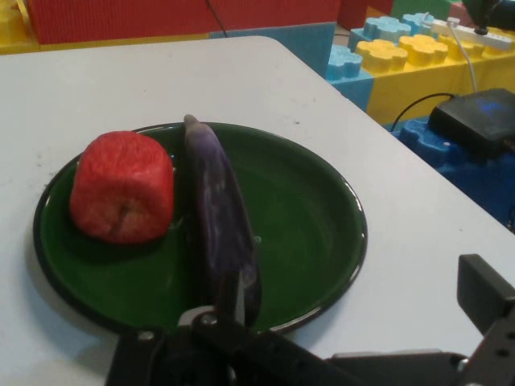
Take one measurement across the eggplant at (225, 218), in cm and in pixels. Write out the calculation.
True size ≈ 3.1 cm
Opposite edges: (200, 223), (247, 215)
Size in pixels = √((247 − 200)² + (223 − 215)²) = 48 px
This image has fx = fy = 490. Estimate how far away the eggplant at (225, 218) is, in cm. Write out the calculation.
Depth = focal length × true size ÷ size in pixels = 490 × 3.1 ÷ 48 = 31.6 cm
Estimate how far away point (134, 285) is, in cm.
31.5
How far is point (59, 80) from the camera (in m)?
0.526
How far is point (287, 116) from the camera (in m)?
0.518
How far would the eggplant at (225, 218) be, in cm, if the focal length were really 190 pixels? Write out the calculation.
Depth = focal length × true size ÷ size in pixels = 190 × 3.1 ÷ 48 = 12.3 cm
